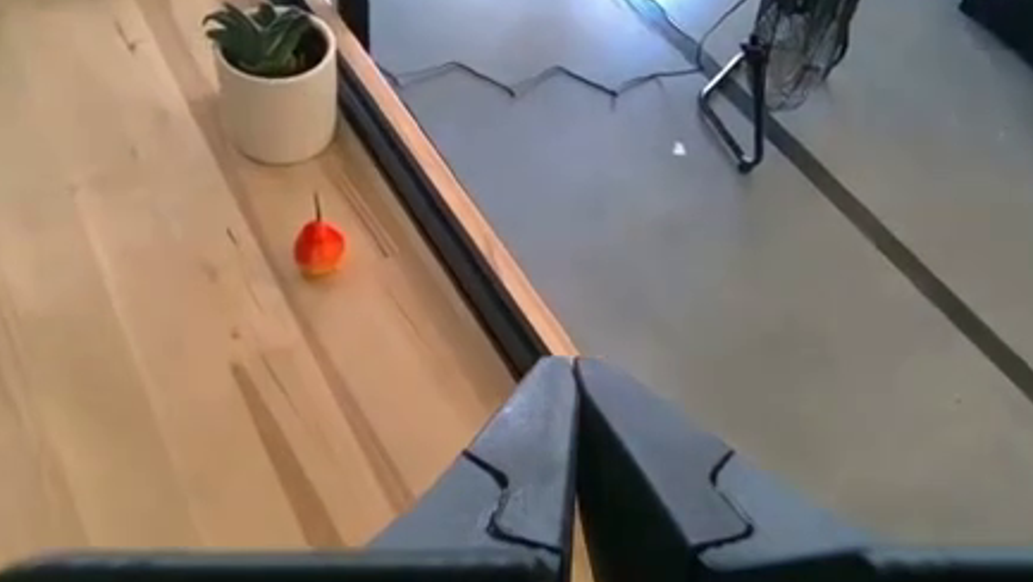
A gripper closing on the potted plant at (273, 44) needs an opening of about 71 mm.
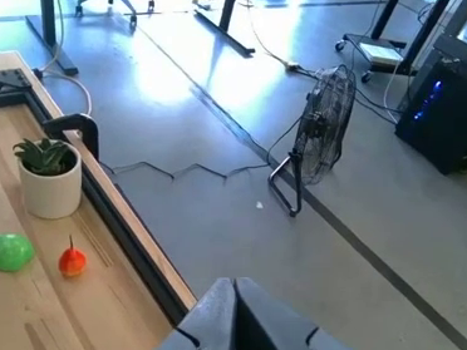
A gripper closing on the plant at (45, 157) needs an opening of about 67 mm.
